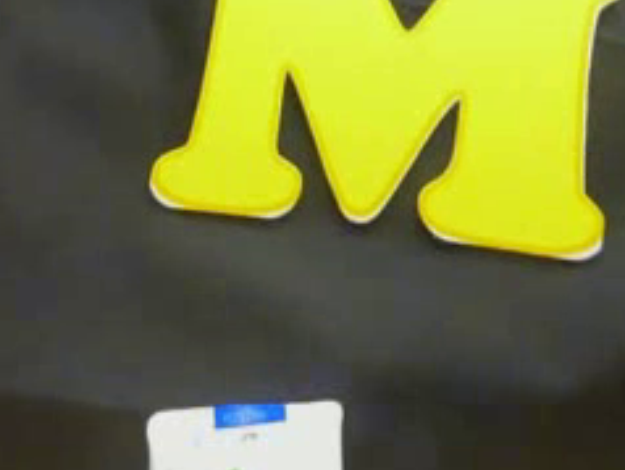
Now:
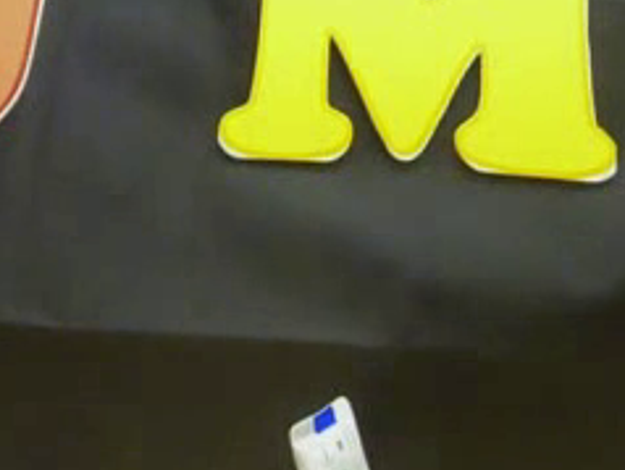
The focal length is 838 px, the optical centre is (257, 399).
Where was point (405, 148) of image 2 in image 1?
[361, 207]
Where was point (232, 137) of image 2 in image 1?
[166, 183]
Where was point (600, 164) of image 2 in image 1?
[583, 238]
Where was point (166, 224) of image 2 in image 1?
[87, 277]
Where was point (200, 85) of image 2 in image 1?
[138, 119]
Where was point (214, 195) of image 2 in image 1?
[141, 248]
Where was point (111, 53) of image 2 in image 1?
[44, 76]
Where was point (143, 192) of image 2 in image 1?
[64, 239]
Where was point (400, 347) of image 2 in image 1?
hidden
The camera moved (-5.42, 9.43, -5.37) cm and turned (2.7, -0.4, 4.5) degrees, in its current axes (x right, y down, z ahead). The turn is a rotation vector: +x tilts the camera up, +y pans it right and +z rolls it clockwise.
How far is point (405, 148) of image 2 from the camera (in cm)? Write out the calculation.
Match in image 1: (361, 207)
Lens distortion: too large to triangulate
Estimated depth: about 63.8 cm
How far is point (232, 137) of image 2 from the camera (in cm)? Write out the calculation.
Match in image 1: (166, 183)
Lens distortion: too large to triangulate
Estimated depth: about 63.7 cm
